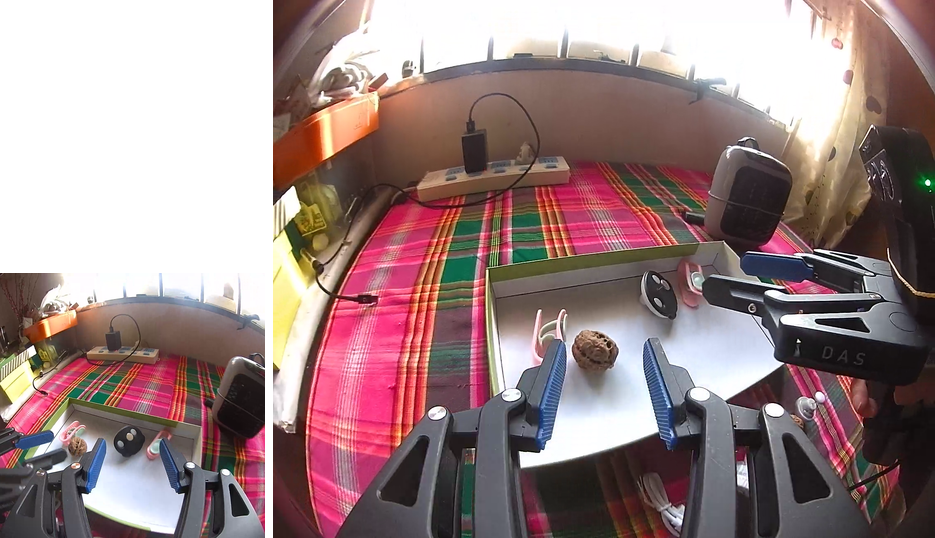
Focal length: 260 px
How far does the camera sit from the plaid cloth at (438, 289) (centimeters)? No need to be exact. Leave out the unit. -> 21
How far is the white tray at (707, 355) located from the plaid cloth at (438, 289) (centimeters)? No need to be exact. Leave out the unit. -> 25
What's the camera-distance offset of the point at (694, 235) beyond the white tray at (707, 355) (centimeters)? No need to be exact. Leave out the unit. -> 14
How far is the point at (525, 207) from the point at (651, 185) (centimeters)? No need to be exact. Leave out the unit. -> 24
